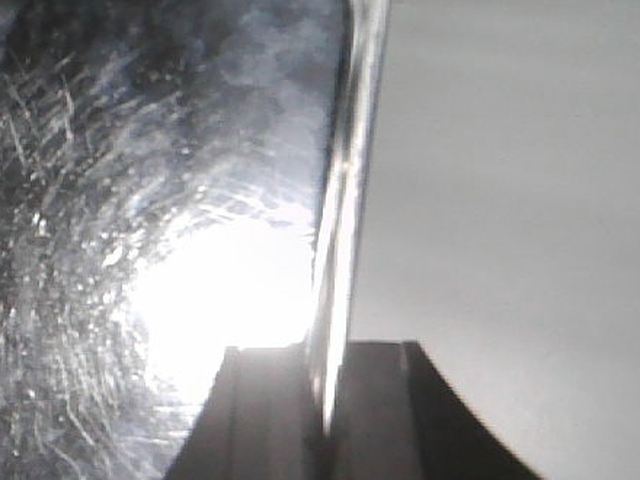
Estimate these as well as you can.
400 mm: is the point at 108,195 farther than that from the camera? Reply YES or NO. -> NO
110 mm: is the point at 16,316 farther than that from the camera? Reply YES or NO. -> YES
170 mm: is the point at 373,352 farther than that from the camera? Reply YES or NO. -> NO
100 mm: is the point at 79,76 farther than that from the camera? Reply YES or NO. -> YES
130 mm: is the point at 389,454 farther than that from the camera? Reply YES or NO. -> NO
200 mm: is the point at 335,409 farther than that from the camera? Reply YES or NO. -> NO
